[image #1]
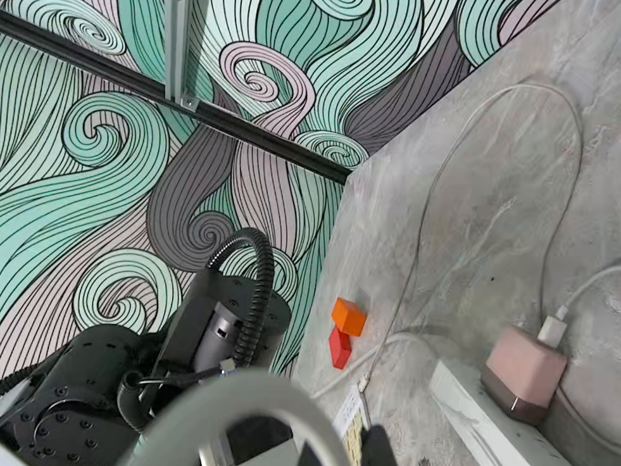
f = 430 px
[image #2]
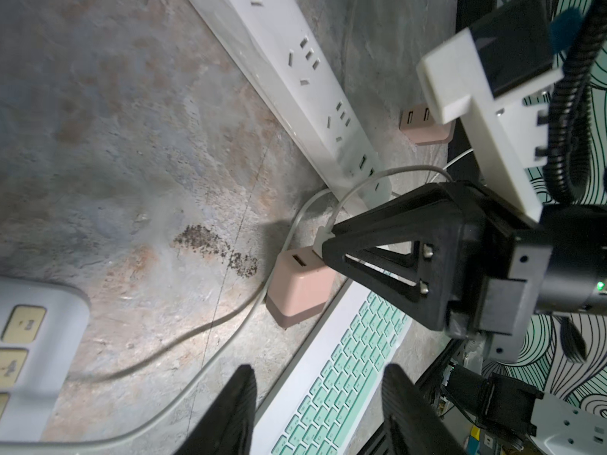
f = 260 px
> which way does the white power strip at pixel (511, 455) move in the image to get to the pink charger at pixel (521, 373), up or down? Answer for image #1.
Up.
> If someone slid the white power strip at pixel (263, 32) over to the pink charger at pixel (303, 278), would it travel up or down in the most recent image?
Down.
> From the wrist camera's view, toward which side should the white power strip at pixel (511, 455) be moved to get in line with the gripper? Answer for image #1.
Left.
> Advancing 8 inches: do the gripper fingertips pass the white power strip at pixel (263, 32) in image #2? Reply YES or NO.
YES.
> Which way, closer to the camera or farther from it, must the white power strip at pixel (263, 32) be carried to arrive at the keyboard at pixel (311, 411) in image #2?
Farther.
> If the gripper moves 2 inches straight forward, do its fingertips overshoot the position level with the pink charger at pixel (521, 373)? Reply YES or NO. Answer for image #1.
NO.
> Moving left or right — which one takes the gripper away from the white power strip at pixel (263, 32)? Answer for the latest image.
Right.
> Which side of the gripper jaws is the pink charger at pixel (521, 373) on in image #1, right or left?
Right.
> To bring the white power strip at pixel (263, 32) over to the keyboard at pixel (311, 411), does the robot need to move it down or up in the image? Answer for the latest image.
Down.
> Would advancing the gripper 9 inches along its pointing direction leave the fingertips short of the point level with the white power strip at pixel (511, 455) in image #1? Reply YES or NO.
NO.
